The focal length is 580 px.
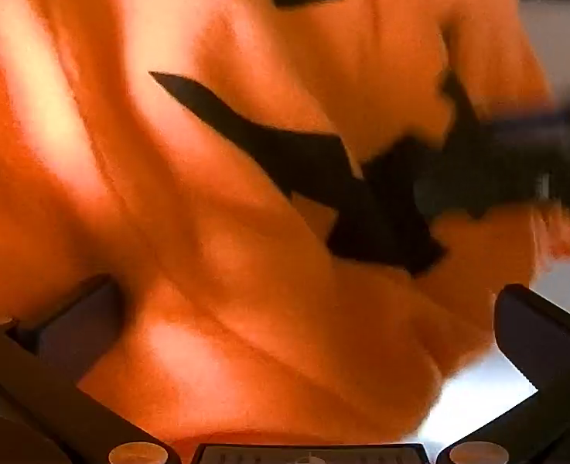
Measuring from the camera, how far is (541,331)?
0.111m

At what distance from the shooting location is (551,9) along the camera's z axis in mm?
476

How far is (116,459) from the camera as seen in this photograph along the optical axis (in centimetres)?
6.5

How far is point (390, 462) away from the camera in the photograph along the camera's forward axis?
6.4cm

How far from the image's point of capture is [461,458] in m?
0.064

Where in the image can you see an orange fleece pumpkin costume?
[13, 102]
